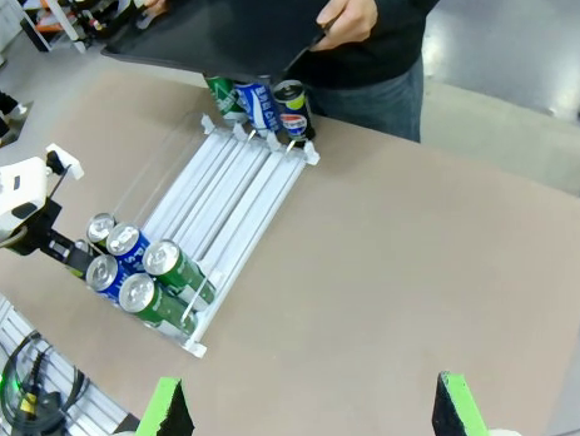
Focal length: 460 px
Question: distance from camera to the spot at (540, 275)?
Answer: 0.539 m

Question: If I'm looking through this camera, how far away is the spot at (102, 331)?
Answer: 0.736 m

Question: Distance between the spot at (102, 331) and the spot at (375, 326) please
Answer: 0.468 m

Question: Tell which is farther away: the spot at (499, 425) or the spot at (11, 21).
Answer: The spot at (11, 21)

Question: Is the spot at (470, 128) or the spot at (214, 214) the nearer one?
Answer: The spot at (214, 214)

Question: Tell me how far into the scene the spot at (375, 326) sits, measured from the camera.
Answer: 0.601 m

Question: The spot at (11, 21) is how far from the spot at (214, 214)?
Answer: 3.902 m

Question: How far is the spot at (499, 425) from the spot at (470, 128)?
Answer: 1.525 m

